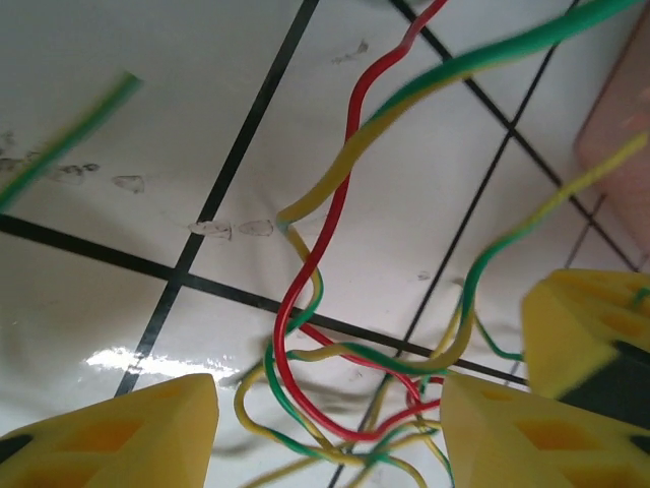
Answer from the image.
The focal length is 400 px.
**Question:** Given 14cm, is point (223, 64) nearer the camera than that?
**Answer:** yes

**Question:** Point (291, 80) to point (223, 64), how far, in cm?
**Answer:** Straight line: 1.9cm.

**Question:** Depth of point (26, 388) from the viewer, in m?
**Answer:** It's about 0.097m away.

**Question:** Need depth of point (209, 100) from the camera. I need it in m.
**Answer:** Approximately 0.100m.

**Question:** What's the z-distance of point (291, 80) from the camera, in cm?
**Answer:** 10.9cm, roughly.

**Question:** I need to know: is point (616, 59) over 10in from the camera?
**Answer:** no

